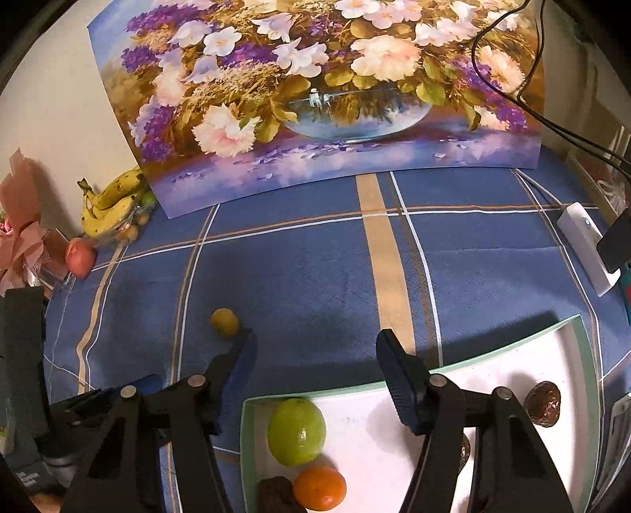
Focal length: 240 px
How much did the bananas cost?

I can't tell what they cost from a photo.

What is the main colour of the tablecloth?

Dark blue

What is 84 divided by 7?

It's 12

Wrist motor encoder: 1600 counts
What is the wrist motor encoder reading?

The wrist motor encoder reads 1600 counts.

Give me the depth of the green fruit at pixel 297,431. Measure in meters.

around 0.122m

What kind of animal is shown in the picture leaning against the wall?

The picture doesn't show an animal; it shows flowers in a glass bowl.

